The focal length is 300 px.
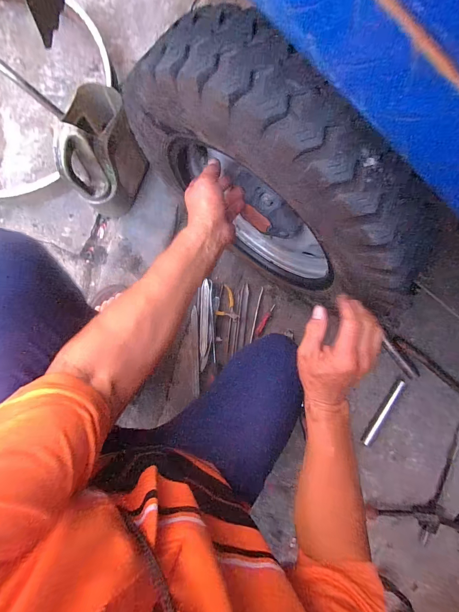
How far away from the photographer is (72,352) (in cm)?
28.0

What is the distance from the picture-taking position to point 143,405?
2.255 ft

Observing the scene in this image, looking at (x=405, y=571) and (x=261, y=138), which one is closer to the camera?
(x=261, y=138)

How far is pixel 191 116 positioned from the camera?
1.011 ft

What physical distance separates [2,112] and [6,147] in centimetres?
7.3

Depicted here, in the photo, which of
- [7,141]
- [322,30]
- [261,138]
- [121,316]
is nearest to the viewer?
[322,30]

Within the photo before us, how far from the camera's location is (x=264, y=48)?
24.8cm

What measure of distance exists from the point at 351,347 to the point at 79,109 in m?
0.56

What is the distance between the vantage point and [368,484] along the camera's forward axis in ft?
2.62

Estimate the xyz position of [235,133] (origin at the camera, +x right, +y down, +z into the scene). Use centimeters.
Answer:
(0.6, -16.3, 28.0)

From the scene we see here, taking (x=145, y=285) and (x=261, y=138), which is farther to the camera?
(x=145, y=285)

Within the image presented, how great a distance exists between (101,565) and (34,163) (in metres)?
0.77

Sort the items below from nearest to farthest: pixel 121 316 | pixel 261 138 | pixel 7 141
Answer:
1. pixel 261 138
2. pixel 121 316
3. pixel 7 141

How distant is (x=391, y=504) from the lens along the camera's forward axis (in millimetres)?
828

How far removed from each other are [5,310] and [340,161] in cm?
35.2

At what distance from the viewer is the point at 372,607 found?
0.28 m

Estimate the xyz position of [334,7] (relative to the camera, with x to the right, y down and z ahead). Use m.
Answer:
(0.054, -0.154, 0.153)

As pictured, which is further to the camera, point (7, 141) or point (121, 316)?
point (7, 141)

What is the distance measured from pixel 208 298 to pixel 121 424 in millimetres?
345

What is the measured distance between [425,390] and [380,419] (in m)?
0.15

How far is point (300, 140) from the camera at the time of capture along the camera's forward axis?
0.25 meters

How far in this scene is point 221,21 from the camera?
0.27m

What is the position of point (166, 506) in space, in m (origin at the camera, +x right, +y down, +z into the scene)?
(-0.057, 0.182, 0.269)
